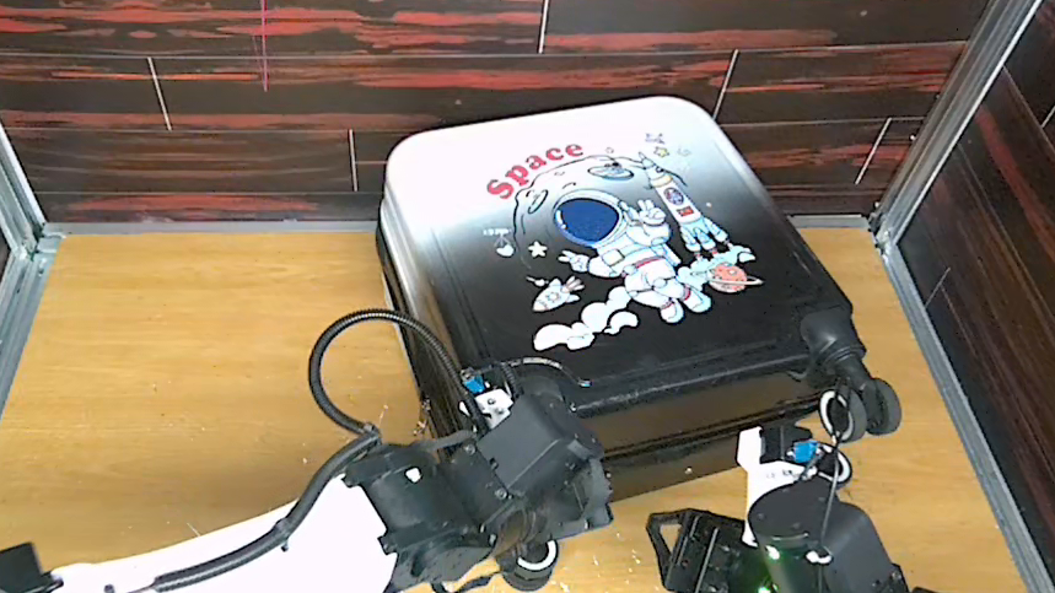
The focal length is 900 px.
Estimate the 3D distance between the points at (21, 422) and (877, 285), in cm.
107.5
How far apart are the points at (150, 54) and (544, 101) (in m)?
0.46
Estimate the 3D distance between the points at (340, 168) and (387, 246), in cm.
22.3
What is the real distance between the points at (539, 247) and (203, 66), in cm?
46.0
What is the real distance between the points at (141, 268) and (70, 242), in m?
0.12
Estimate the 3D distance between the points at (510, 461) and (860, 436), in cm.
42.9
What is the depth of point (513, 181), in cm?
94.3
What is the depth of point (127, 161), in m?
1.16
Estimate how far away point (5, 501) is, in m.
0.98
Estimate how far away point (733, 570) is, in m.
0.66
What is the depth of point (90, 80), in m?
1.06
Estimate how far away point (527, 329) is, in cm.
82.3
